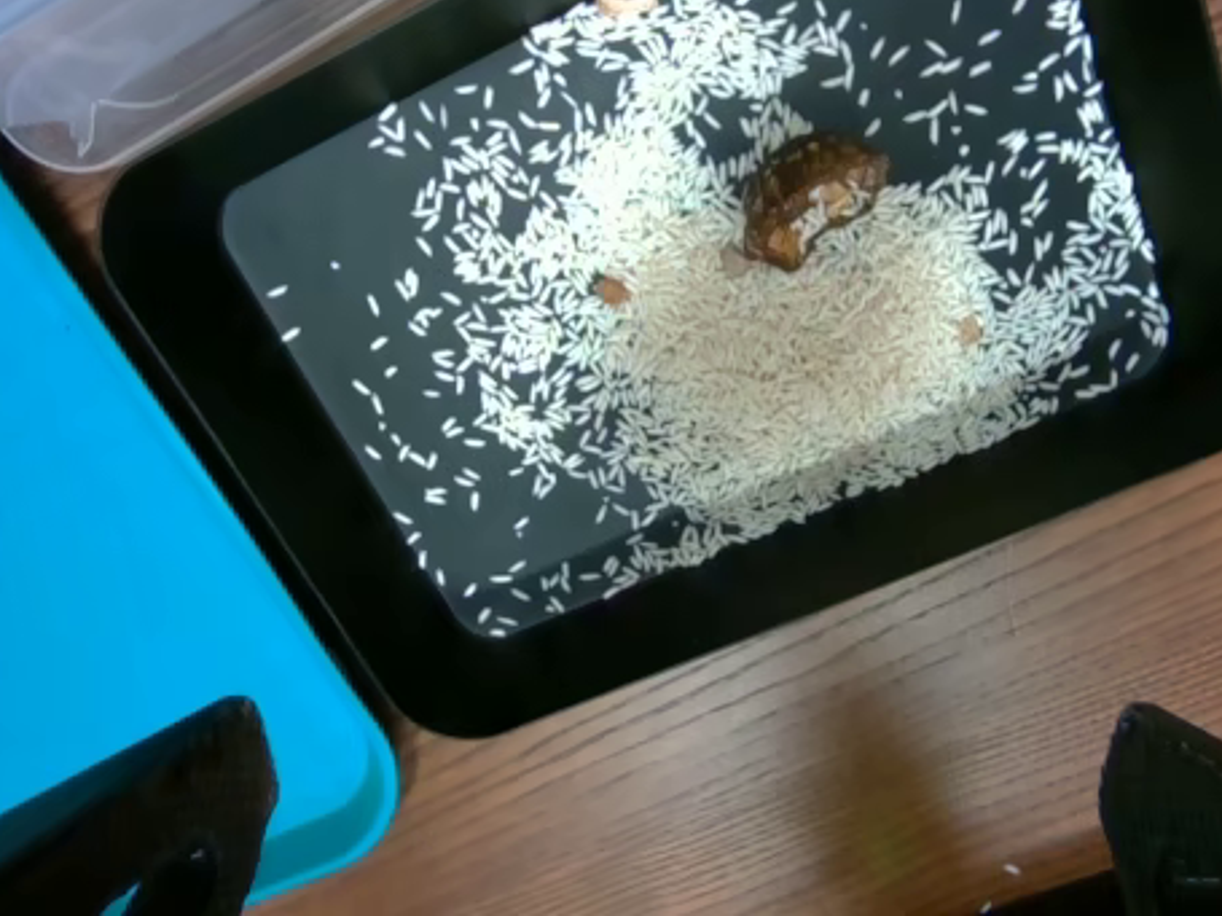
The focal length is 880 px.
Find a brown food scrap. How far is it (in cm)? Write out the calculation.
Position in the image: (817, 181)
Endpoints: (744, 246), (864, 146)
Apparent span = sqrt((864 - 744)**2 + (246 - 146)**2) = 156 px
Real span ~ 4.0 cm
Distance = focal length * real span / apparent span = 880 * 4.0 / 156 = 22.6 cm
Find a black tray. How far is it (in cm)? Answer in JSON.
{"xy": [471, 686], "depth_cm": 28.6}
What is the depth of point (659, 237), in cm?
25.5
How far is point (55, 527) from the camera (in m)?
0.289
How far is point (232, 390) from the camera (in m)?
0.249
